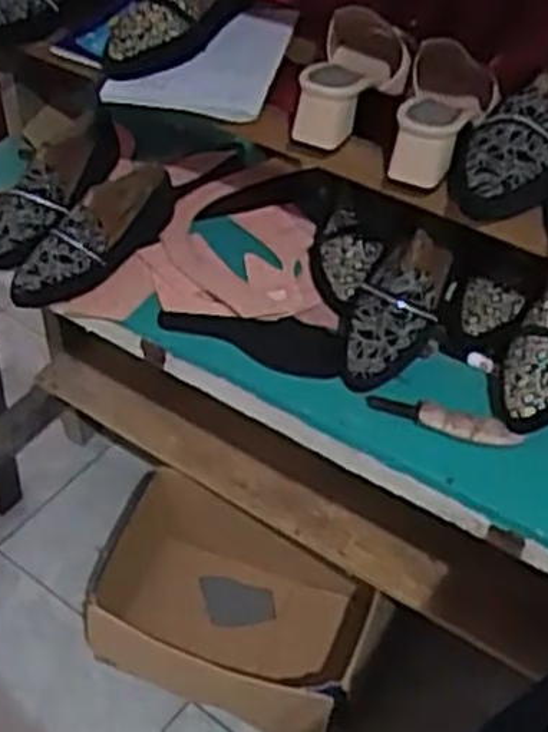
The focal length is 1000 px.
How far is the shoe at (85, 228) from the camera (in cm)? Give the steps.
Edges: (11, 300), (170, 178)
True size across the view: about 22.7 cm
Size in the image = sqrt((170 - 11)^2 + (300 - 178)^2) = 200 px
Distance = focal length * true size / size in the image = 1000 * 22.7 / 200 = 113.5 cm
